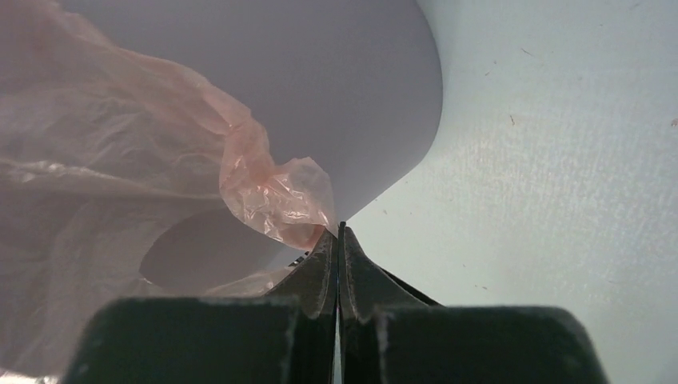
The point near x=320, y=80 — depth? 18.2cm
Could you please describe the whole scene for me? A black gripper reaches in from the bottom of the view, with its tips at a gathered part of a translucent, pinkish plastic bag. The bag spreads across the left side, in front of a smooth grey object with a rounded edge. The right side is mostly a pale surface with a few small reddish and dark specks.
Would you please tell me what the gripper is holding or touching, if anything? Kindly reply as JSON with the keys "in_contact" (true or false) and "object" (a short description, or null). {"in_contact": true, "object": "translucent pinkish plastic bag"}
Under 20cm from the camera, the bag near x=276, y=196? yes
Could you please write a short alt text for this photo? A black gripper at a crumpled, translucent pinkish plastic bag beside a smooth grey object on a pale surface.
